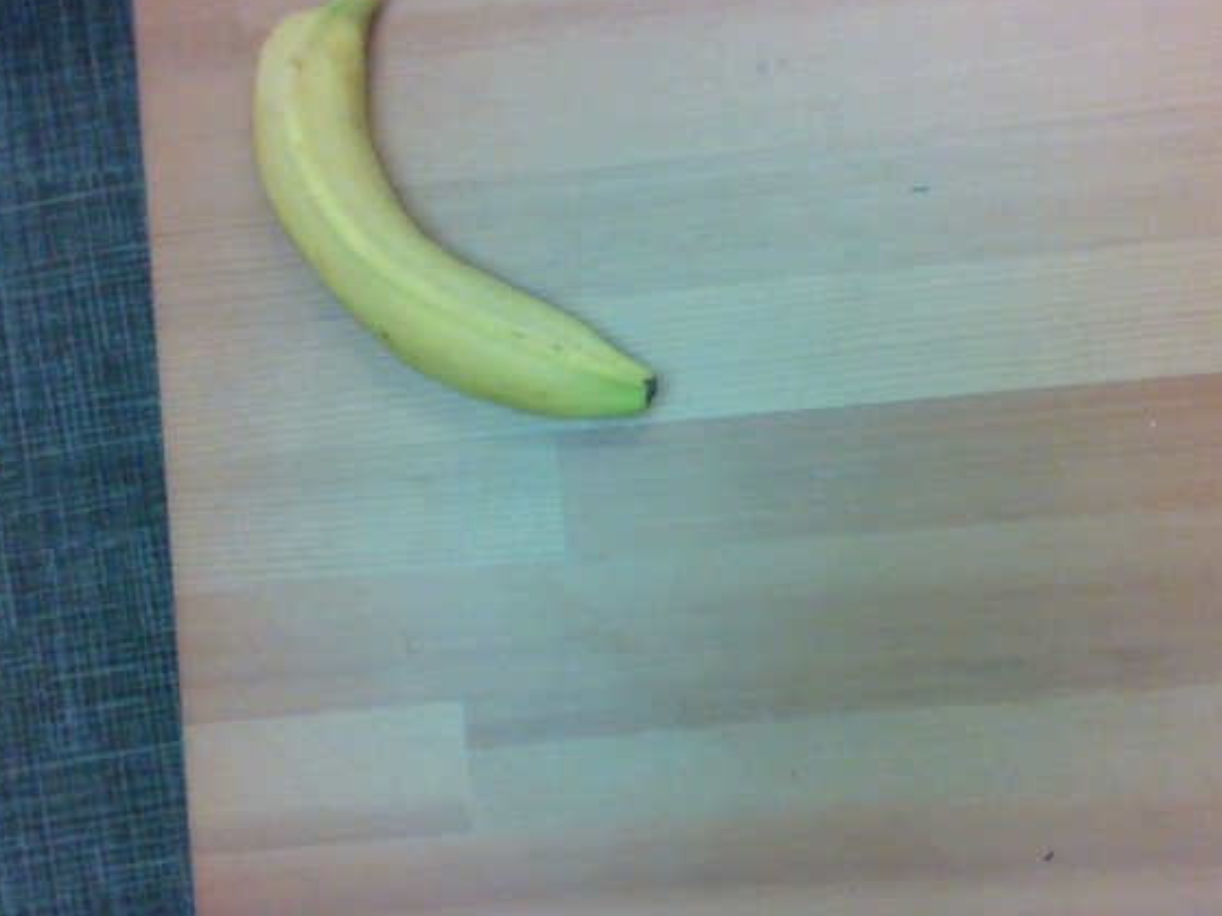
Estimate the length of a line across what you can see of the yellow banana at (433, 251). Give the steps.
True size: about 15.5 cm
Opposite edges: (276, 27), (549, 416)
Size in the image = sqrt((549 - 276)^2 + (416 - 27)^2) = 475 px
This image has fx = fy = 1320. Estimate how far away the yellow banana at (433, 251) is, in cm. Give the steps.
Depth = focal length * true size / size in the image = 1320 * 15.5 / 475 = 43.1 cm
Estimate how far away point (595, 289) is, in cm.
44.0
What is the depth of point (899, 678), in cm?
42.3
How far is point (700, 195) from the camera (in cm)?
43.8
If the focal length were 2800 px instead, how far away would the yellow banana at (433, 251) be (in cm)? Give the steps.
Depth = focal length * true size / size in the image = 2800 * 15.5 / 475 = 91.4 cm
